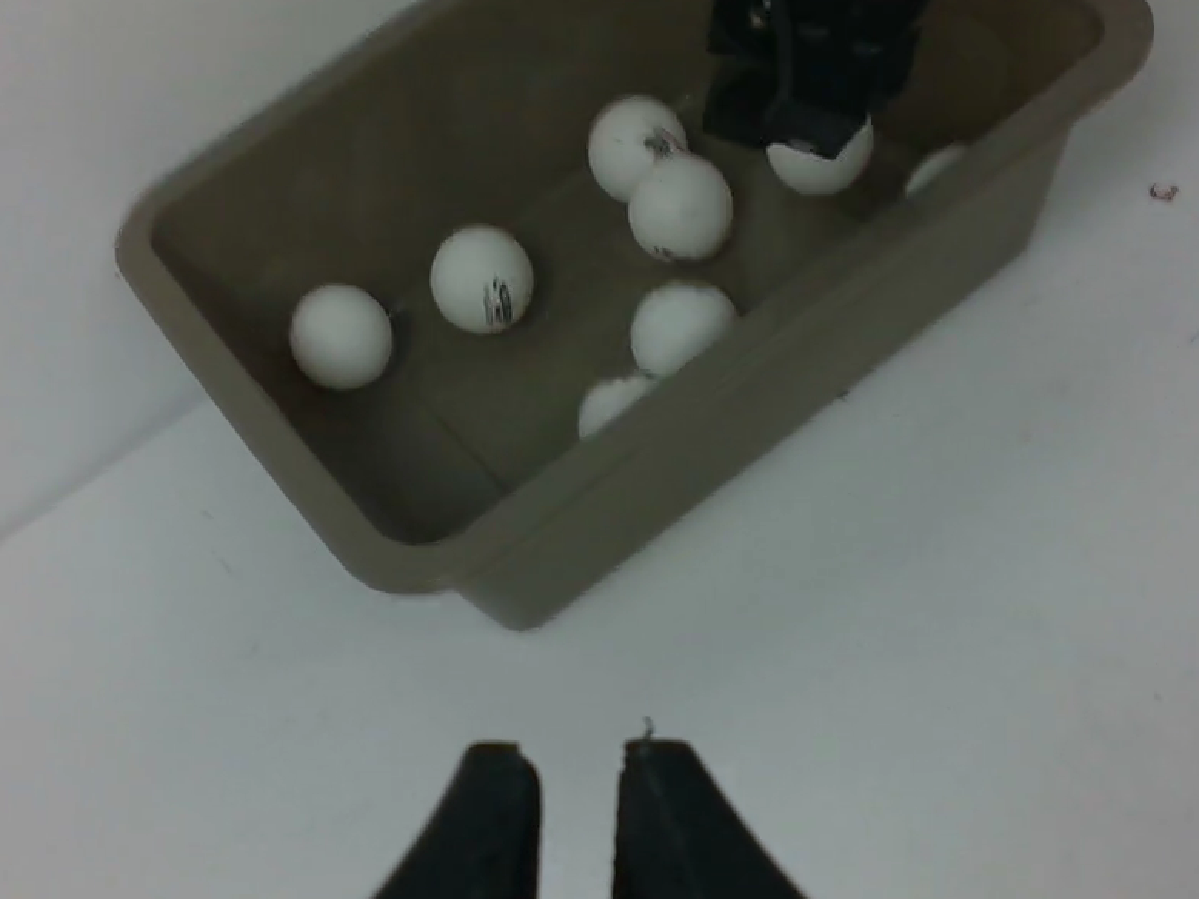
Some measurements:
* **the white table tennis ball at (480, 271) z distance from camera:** 53 cm
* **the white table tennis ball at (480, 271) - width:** 4 cm
